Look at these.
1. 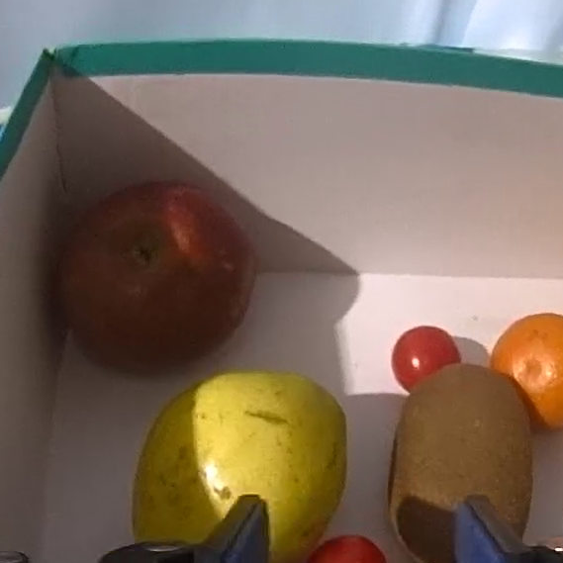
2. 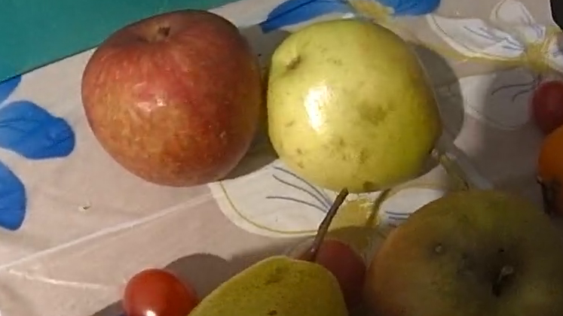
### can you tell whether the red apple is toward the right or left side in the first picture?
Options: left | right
left

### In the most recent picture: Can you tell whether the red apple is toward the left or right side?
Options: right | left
left

